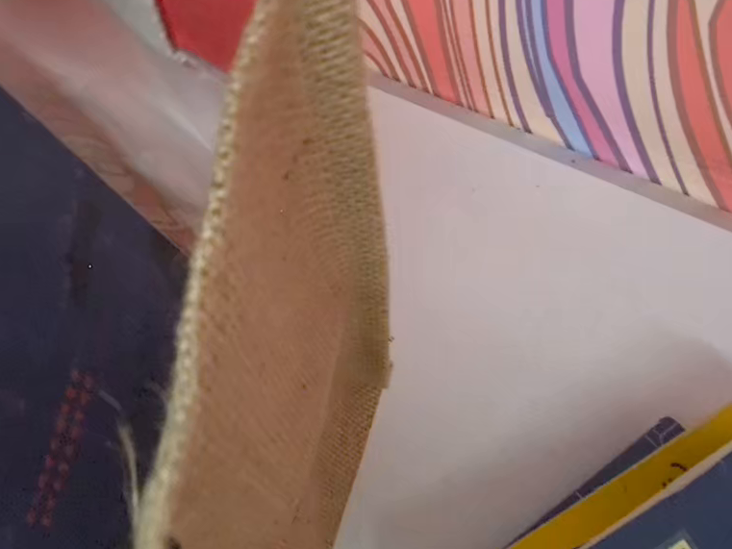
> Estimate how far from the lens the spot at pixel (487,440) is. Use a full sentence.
In camera coordinates, the spot at pixel (487,440) has a depth of 0.381 metres.
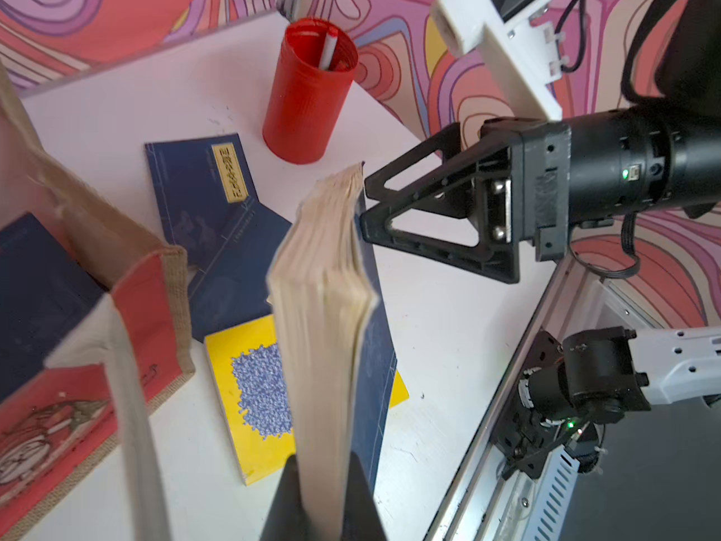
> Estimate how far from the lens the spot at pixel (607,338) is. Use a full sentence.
In camera coordinates, the spot at pixel (607,338) has a depth of 0.447 metres.
